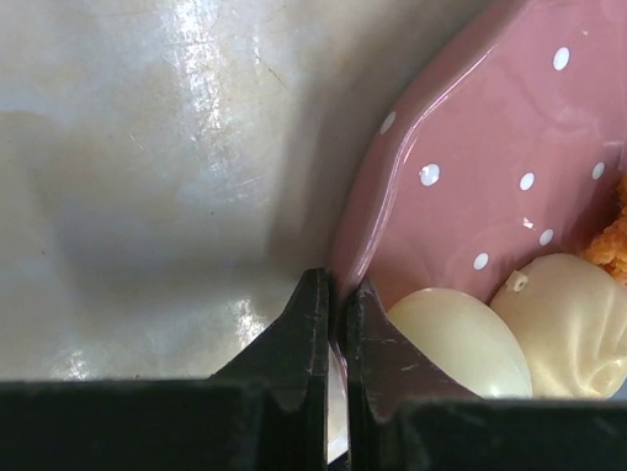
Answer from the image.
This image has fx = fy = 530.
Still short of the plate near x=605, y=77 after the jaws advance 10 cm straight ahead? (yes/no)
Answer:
no
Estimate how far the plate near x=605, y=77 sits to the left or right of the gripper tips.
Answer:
Roughly 87 mm to the right for the plate near x=605, y=77.
